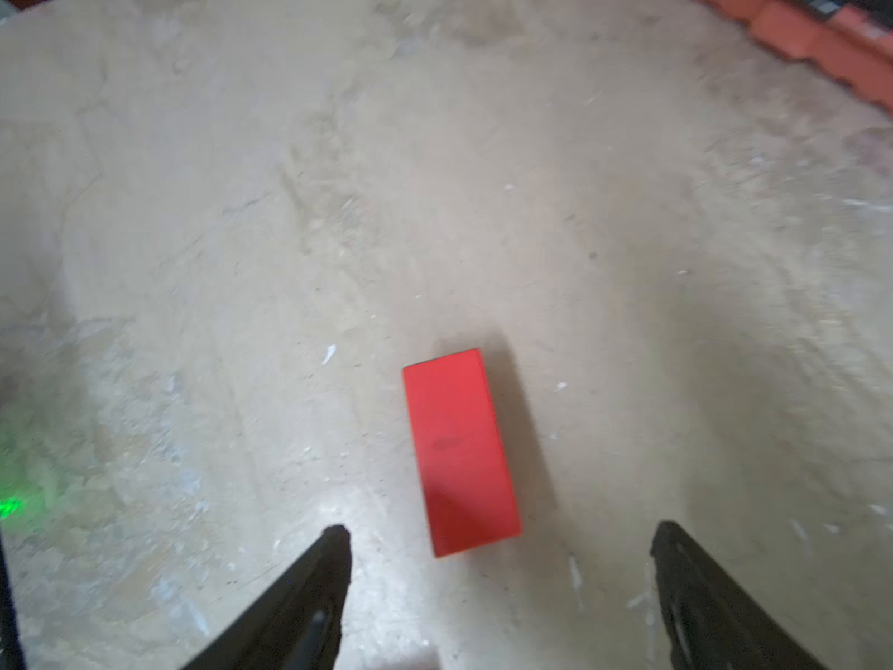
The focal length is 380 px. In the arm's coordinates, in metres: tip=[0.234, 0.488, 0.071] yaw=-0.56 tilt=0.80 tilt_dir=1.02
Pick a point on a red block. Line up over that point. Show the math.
Red block: at (457, 453)
Spot straight below the gripper: (496, 531)
Offset right in the image ≈ -0.013 m
Offset up in the image ≈ 0.023 m
Image right, in the arm's axes = (cos(yaw), sin(yaw)) = (cos(-0.56), sin(-0.56)) = (0.847, -0.531)
Image up, in the arm's axes = (-sin(yaw), cos(yaw)) = (0.531, 0.847)
Move = offset right × image right + offset up × image up = -0.013 × (0.847, -0.531) + 0.023 × (0.531, 0.847) = (0.001, 0.026) m
Goal = tip + move = (0.234, 0.488) + (0.001, 0.026) = (0.235, 0.514) m
Length of the move = √(0.001² + 0.026²) = 0.026 m
Lined up to begin with (within 0.02 m)? 0.026 ≥ 0.02, so no
